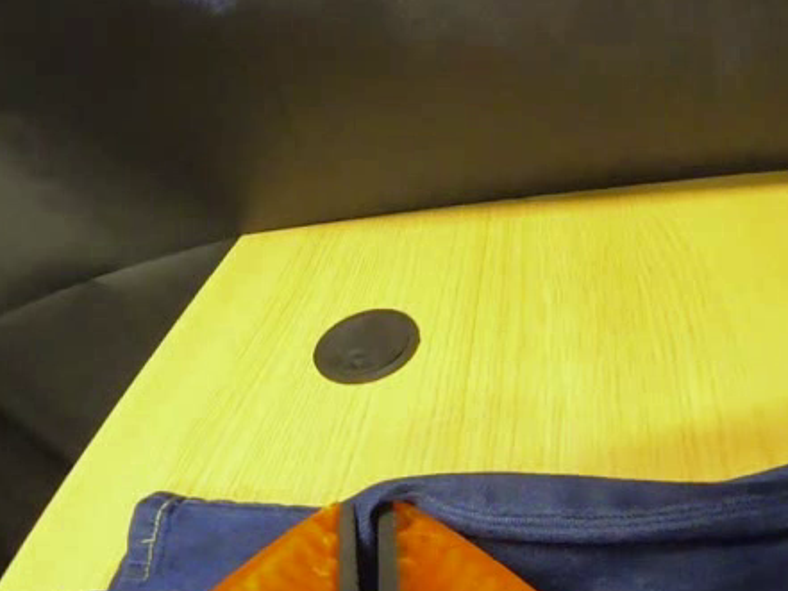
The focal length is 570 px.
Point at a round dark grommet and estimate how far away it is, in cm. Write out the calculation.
Location: (365, 345)
Edge pixels: (318, 371), (414, 323)
Apparent size = √((414 − 318)² + (371 − 323)²) = 107 px
Physical size ≈ 5.4 cm
Depth = focal length × physical size ÷ apparent size = 570 × 5.4 ÷ 107 = 28.8 cm
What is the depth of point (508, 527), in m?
0.138
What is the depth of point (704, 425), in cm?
18.2
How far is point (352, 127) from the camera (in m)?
0.321
